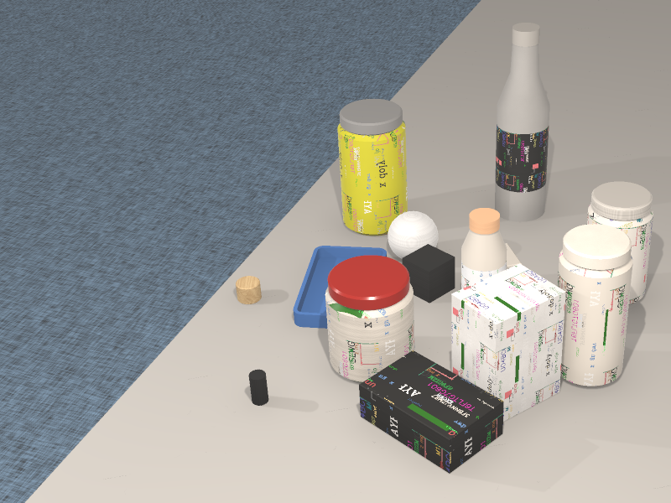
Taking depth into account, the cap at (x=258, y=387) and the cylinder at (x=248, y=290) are 6.8 inches apart.
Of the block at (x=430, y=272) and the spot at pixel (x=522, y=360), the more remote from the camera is the block at (x=430, y=272).
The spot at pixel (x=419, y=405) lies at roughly 38.1 inches from the camera.
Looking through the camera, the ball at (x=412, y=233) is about 47.6 inches away.
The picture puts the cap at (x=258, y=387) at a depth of 40.6 inches.
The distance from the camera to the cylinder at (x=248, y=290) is 46.5 inches.
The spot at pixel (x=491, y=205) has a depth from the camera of 53.0 inches.
